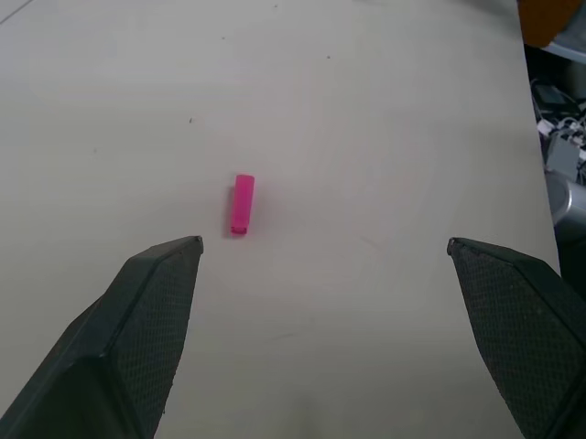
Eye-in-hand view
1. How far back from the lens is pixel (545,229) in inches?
I'd say 8.5 inches.
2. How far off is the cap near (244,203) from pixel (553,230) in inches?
Roughly 7.3 inches in a straight line.
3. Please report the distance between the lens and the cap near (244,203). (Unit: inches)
Approximately 7.1 inches.
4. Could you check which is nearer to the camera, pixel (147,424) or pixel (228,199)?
That's pixel (147,424).
